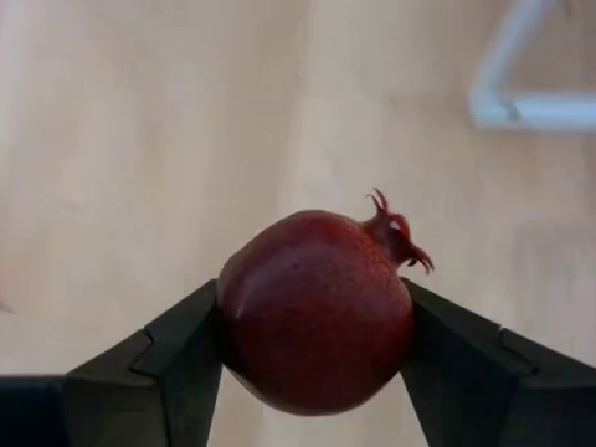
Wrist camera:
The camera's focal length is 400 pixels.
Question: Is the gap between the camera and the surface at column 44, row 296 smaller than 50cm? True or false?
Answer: True.

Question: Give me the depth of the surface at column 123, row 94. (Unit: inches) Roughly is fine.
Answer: 9in.

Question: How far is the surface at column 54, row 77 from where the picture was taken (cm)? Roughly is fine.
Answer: 25cm.

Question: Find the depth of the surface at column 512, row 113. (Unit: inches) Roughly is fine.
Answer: 8in.

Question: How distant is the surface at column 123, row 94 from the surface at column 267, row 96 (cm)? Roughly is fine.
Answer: 9cm.

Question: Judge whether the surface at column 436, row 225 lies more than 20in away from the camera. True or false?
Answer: False.

